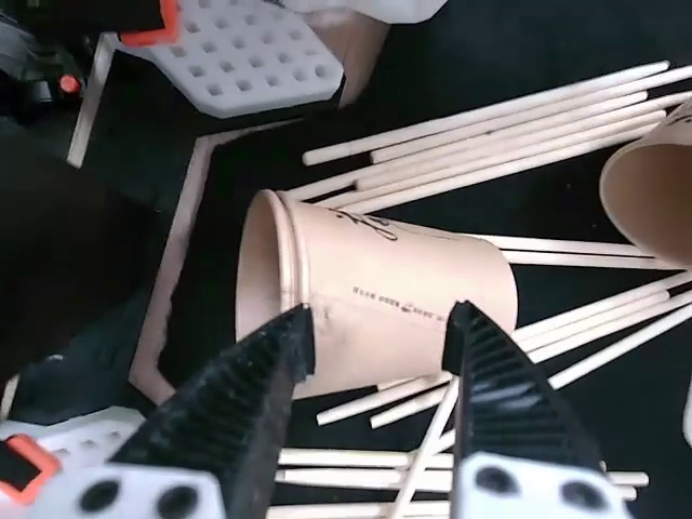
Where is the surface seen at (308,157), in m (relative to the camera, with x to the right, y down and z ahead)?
(-0.013, -0.041, 0.209)

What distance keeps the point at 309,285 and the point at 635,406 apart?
0.213m

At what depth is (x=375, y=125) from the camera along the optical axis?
0.712 feet

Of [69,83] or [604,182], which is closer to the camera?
[69,83]

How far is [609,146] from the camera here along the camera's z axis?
25.0 cm

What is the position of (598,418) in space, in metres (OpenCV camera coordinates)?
(0.133, 0.086, 0.254)

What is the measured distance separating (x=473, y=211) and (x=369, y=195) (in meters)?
0.052

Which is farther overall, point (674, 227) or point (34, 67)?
point (674, 227)

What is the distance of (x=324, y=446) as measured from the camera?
216mm

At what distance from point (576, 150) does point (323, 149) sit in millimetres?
129

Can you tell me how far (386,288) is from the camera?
0.515 ft

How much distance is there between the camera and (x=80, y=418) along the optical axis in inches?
7.27

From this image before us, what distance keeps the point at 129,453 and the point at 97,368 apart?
0.118 metres

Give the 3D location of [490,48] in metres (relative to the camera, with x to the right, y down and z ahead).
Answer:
(0.070, -0.095, 0.230)

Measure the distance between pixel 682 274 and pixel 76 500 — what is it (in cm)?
29.4

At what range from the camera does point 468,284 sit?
6.68 inches

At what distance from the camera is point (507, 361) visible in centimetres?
10.6

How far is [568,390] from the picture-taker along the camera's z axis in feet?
0.813

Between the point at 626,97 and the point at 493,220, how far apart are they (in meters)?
0.098

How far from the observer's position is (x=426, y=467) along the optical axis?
0.749 ft

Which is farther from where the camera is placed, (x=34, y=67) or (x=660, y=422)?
(x=660, y=422)
